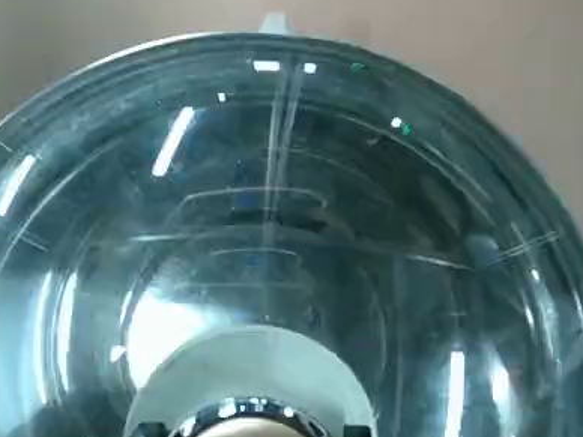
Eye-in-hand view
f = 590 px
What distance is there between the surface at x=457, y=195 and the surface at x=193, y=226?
94 mm
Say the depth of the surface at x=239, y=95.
195 mm
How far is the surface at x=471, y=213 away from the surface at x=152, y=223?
112 mm
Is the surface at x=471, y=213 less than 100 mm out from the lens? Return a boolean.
false
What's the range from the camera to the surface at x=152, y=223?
212 mm
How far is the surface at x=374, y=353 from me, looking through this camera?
214 mm
